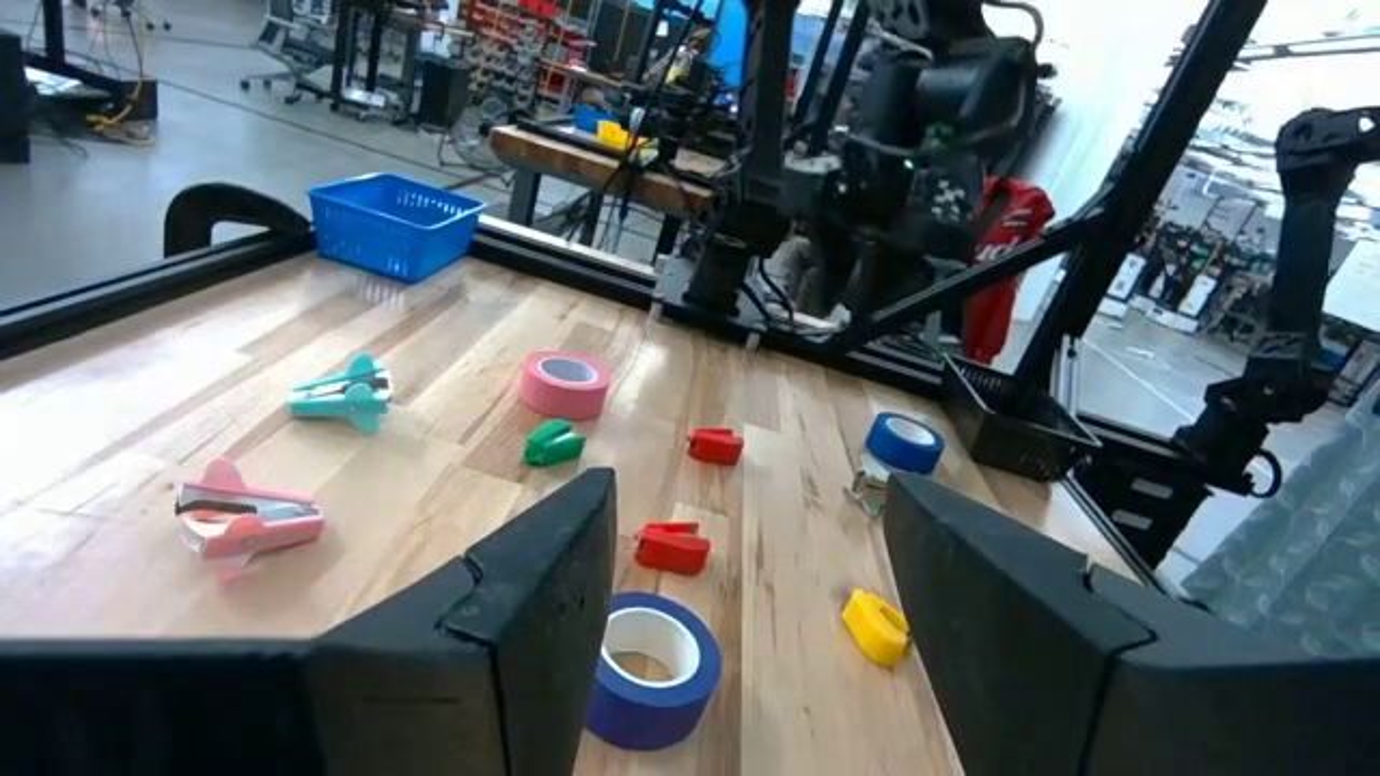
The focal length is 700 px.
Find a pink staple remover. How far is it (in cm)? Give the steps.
Location: (242, 520)
Opposite edges: (177, 492), (296, 545)
Size in pixels = sqrt((296 - 177)^2 + (545 - 492)^2) = 130 px
Physical size: about 5.5 cm
Depth = focal length * physical size / size in pixels = 700 * 5.5 / 130 = 29.6 cm
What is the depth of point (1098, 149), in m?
3.65
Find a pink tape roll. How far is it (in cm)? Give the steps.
Location: (563, 389)
Opposite edges: (520, 378), (607, 393)
Size in pixels = sqrt((607 - 520)^2 + (393 - 378)^2) = 88 px
Physical size: about 6.3 cm
Depth = focal length * physical size / size in pixels = 700 * 6.3 / 88 = 50.1 cm
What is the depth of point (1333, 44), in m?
3.32
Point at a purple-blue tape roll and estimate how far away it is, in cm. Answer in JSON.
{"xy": [643, 712], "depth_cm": 27.3}
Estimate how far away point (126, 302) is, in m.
0.46
